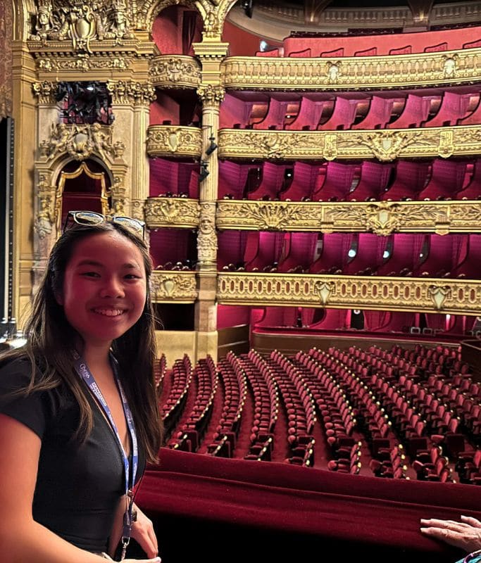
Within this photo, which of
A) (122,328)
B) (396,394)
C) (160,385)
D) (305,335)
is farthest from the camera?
(305,335)

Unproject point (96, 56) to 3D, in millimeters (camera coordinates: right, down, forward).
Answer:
(-1862, -2901, 7398)

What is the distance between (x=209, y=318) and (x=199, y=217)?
52.7 inches

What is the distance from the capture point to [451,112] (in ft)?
25.5

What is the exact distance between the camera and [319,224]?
293 inches

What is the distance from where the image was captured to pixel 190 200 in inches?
294

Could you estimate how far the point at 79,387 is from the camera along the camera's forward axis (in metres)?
0.55

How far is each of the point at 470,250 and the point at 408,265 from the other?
2.69 ft

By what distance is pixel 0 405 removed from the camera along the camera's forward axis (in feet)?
1.57

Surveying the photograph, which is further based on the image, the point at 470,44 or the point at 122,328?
the point at 470,44

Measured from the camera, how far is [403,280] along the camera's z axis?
7129 mm

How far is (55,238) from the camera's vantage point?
7371mm

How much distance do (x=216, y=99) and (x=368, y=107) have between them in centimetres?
243

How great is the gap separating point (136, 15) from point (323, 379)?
532 cm

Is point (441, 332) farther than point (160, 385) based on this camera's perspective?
Yes

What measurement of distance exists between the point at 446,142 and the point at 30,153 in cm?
533

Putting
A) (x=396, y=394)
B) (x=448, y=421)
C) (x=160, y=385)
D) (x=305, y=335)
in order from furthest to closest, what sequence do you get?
(x=305, y=335) → (x=160, y=385) → (x=396, y=394) → (x=448, y=421)

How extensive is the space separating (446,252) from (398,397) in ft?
13.7

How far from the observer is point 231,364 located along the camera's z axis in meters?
6.52

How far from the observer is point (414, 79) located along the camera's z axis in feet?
23.9

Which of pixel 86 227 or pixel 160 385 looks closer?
pixel 86 227

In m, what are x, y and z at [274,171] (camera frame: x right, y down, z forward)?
(0.50, -1.62, 8.44)

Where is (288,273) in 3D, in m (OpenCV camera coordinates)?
(0.62, -0.11, 7.48)
